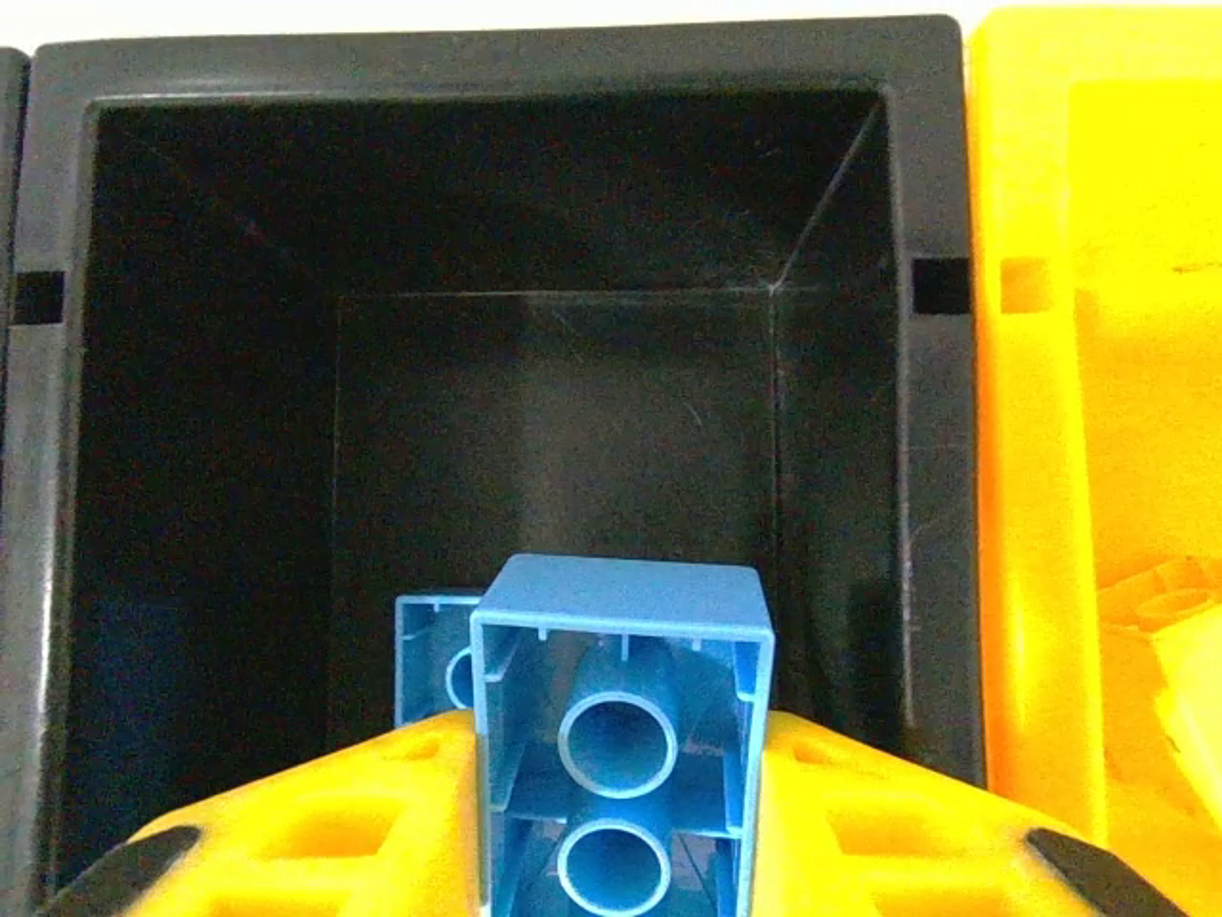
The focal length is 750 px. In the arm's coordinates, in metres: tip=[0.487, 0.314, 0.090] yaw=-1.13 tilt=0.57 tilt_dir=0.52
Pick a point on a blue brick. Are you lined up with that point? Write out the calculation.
Blue brick: at (621, 652)
Where the gripper would land: (615, 754)
Error right in the picture ≈ 0.002 m
Error up in the picture ≈ 0.013 m
Picture right, in the arm's axes = (cos(yaw), sin(yaw)) = (cos(-1.13), sin(-1.13)) = (0.427, -0.904)
Picture up, in the arm's axes = (-sin(yaw), cos(yaw)) = (0.904, 0.427)
Move = error right × picture right + error up × picture up = 0.002 × (0.427, -0.904) + 0.013 × (0.904, 0.427) = (0.013, 0.004) m
Goal = tip + move = (0.487, 0.314) + (0.013, 0.004) = (0.500, 0.318) m
Distance to move = √(0.013² + 0.004²) = 0.014 m
Lined up (within 0.02 m)? 0.014 < 0.02, so yes
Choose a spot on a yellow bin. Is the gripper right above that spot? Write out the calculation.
Yellow bin: at (1032, 480)
Where the gripper would land: (615, 754)
Error right in the picture ≈ 0.049 m
Error up in the picture ≈ 0.033 m
Picture right, in the arm's axes = (cos(yaw), sin(yaw)) = (cos(-1.13), sin(-1.13)) = (0.427, -0.904)
Picture up, in the arm's axes = (-sin(yaw), cos(yaw)) = (0.904, 0.427)
Move = error right × picture right + error up × picture up = 0.049 × (0.427, -0.904) + 0.033 × (0.904, 0.427) = (0.051, -0.030) m
Goal = tip + move = (0.487, 0.314) + (0.051, -0.030) = (0.538, 0.284) m
Distance to move = √(0.051² + (-0.030)²) = 0.059 m
Lined up (within 0.02 m)? 0.059 ≥ 0.02, so no
